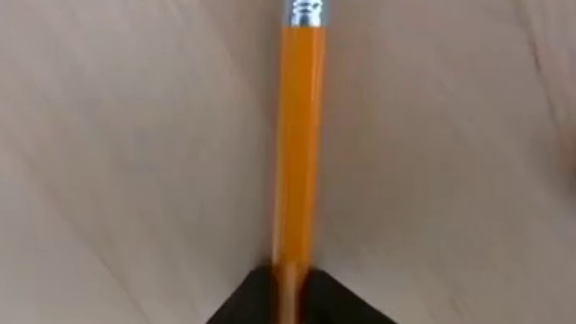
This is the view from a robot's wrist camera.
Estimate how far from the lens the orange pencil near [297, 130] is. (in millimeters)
approximately 88 millimetres
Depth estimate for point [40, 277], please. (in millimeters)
approximately 99 millimetres
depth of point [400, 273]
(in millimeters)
approximately 100 millimetres
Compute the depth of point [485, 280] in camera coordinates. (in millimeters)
approximately 100 millimetres
